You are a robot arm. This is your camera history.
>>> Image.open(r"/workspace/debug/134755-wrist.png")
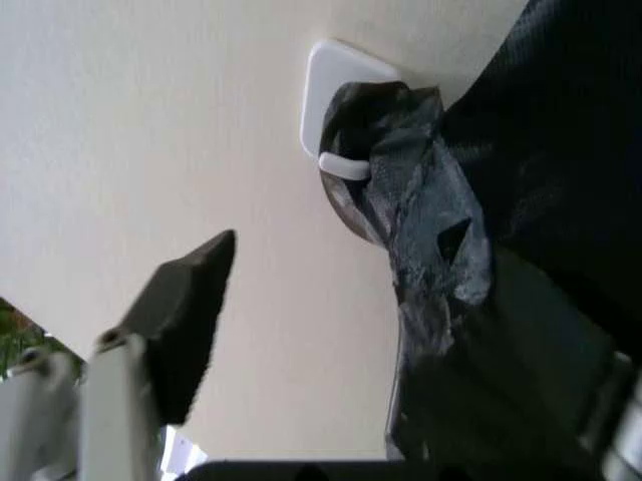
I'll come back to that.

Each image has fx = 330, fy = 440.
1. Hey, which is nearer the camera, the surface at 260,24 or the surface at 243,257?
the surface at 260,24
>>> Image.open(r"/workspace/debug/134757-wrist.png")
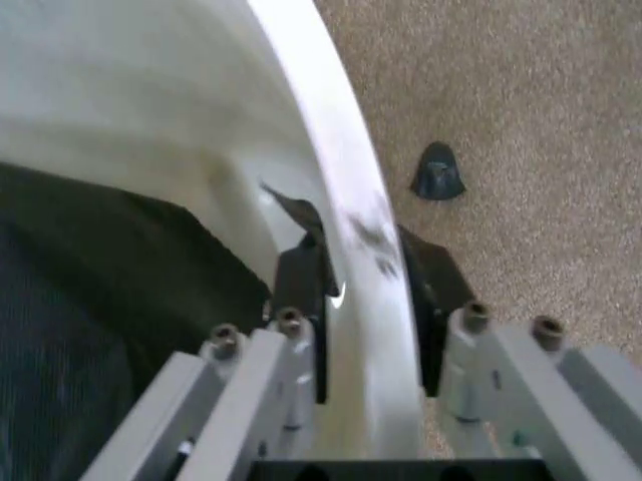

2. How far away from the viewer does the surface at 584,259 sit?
11.4 in
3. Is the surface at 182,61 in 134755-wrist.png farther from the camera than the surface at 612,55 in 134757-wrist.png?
no
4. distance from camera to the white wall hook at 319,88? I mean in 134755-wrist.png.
6.7 in
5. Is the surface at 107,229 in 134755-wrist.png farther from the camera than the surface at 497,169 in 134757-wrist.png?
yes
